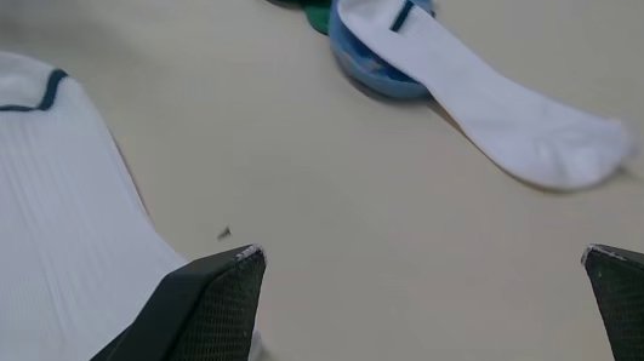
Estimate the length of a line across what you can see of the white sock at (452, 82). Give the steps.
Real size ≈ 21.2 cm
Edge pixels: (342, 19), (610, 173)
Size in pixels = √((610 - 342)² + (173 - 19)²) = 309 px
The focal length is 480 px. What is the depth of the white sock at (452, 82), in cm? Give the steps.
Distance from the camera = focal length · real size / size in pixels = 480 · 21.2 / 309 = 32.9 cm
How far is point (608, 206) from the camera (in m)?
0.28
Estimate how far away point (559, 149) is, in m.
0.30
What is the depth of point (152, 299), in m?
0.07
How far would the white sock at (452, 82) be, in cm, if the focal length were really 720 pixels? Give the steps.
Distance from the camera = focal length · real size / size in pixels = 720 · 21.2 / 309 = 49.4 cm
